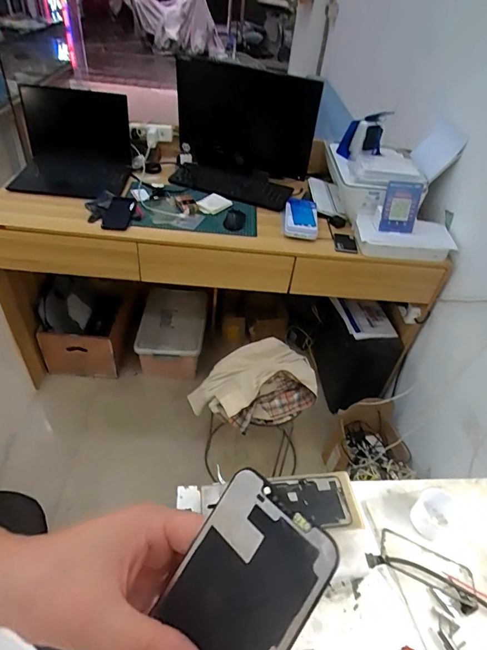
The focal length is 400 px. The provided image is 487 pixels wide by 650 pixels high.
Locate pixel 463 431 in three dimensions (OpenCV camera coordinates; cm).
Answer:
(63.2, 30.5, 114.2)

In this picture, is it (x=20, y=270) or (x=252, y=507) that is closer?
(x=252, y=507)

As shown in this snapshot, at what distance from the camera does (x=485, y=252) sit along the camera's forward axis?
4.026 feet

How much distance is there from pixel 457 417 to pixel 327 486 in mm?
798

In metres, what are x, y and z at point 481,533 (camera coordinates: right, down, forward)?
(0.396, 0.348, 0.664)

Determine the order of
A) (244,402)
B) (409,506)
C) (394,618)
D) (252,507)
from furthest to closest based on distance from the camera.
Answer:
(244,402) > (409,506) > (394,618) > (252,507)

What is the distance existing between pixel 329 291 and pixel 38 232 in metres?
0.906

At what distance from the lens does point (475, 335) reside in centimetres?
101.2

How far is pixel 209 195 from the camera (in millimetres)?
1334

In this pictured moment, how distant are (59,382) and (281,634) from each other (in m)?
1.725

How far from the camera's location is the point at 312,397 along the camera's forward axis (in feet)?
3.982

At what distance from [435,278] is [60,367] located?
1474mm

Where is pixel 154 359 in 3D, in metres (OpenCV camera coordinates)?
(-0.384, 0.148, 1.724)

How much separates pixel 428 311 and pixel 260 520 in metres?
1.287

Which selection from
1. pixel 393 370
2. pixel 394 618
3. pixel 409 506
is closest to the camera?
pixel 394 618

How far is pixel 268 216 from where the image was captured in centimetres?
131.0

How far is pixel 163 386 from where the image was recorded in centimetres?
174.1

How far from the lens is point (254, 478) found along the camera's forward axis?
0.696 ft

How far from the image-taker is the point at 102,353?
1647 mm

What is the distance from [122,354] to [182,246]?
914 mm

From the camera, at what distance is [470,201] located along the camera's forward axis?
1.226 m

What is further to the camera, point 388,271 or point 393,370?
point 393,370
